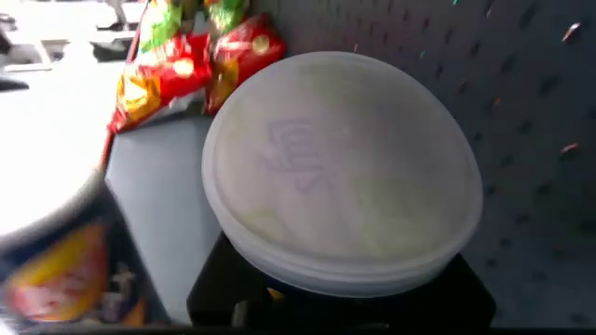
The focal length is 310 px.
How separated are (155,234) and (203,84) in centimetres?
25.2

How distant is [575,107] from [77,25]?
412.9 centimetres

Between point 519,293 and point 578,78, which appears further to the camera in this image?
point 519,293

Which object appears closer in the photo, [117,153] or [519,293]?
[519,293]

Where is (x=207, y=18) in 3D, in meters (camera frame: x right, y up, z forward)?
(-0.226, 0.383, 0.776)

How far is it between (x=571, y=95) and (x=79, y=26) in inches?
162.31

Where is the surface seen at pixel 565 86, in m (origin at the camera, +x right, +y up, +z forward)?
(0.134, 0.040, 0.149)

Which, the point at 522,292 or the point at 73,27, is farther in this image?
the point at 73,27

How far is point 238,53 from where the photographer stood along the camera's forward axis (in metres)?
0.533

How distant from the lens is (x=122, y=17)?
3098 mm

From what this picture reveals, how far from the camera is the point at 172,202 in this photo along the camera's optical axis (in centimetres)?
39.6

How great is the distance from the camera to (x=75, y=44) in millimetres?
3196

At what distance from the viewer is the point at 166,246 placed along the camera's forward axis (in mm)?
346

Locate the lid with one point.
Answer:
[344,201]

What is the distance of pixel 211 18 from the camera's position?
0.763m

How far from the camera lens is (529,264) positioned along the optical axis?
180 millimetres

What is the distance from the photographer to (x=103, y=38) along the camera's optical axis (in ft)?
10.019

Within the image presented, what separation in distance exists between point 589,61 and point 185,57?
18.87 inches
